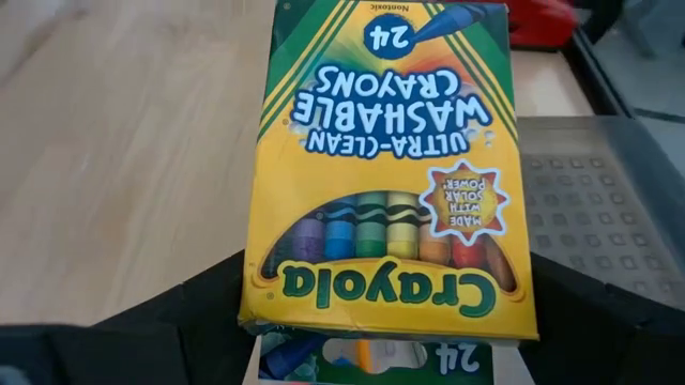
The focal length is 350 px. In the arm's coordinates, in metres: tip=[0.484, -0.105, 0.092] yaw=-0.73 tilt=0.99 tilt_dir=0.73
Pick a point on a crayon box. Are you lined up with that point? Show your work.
Crayon box: pixel (387, 160)
Where the gripper would land if it went straight down: (377, 253)
Gap right in the picture ≈ -0.005 m, ignoring height (the point only appears right of the landing spot because of the viewpoint)
Gap up in the picture ≈ 0.009 m
Picture right, in the arm's axes = (cos(yaw), sin(yaw)) = (cos(-0.73), sin(-0.73)) = (0.745, -0.667)
Picture up, in the arm's axes = (-sin(yaw), cos(yaw)) = (0.667, 0.745)
Move = gap right × picture right + gap up × picture up = -0.005 × (0.745, -0.667) + 0.009 × (0.667, 0.745) = (0.002, 0.010) m
New position = tip + move = (0.484, -0.105) + (0.002, 0.010) = (0.486, -0.095) m
Length of the move = √(0.002² + 0.010²) = 0.010 m
Lined up (within 0.02 m)? 0.010 < 0.02, so yes
